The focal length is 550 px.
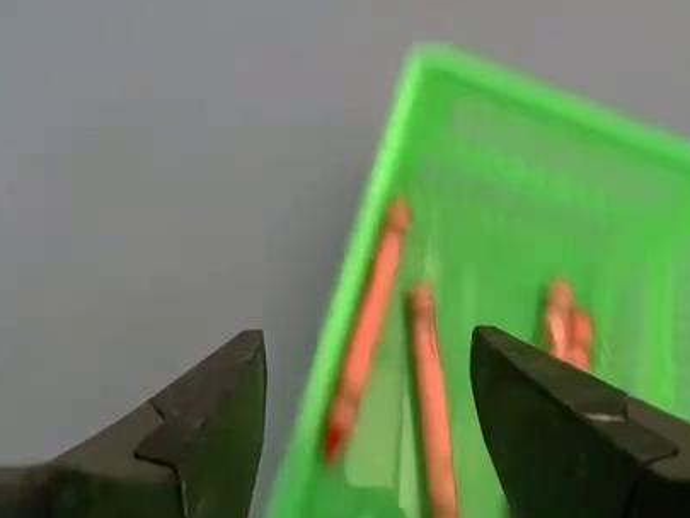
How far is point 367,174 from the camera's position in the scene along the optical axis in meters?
0.210

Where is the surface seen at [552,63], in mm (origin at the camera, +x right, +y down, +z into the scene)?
(92, -87, 252)

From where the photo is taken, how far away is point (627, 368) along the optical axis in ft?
0.605

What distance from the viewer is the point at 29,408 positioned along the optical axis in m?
0.156

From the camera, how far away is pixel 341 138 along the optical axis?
8.40 inches

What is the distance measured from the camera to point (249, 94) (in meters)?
0.212

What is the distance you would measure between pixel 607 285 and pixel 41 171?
204mm

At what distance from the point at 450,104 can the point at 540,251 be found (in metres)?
0.073

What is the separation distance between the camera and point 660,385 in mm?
172

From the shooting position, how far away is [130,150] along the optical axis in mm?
193

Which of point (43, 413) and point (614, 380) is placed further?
point (614, 380)

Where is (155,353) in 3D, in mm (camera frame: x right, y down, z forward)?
(-59, 29, 169)

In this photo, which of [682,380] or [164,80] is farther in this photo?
[164,80]

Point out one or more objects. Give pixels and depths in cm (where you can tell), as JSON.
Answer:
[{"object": "crayons", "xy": [368, 329]}, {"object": "green tray", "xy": [590, 235], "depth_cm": 20.0}]

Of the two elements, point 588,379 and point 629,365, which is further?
point 629,365

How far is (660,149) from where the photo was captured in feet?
0.547

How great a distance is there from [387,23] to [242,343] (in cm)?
18.9

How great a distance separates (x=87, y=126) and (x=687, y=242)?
20.6cm
